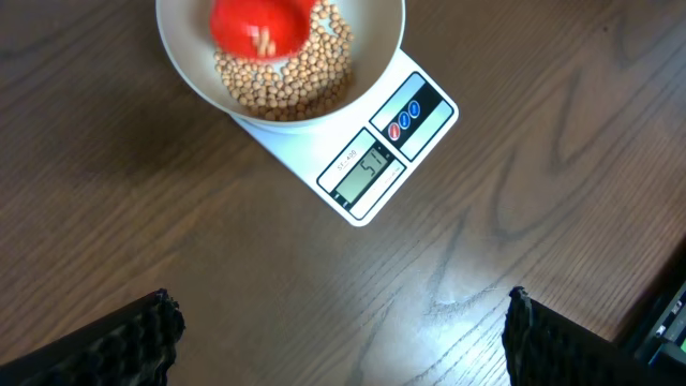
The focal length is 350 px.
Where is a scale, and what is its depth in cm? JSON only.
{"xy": [356, 159], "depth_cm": 31.4}
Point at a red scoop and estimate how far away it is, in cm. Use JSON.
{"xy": [239, 15], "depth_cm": 21.7}
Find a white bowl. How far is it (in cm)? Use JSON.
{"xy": [370, 54], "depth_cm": 27.6}
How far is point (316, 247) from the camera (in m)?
0.33
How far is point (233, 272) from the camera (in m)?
0.32
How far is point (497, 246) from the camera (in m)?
0.34
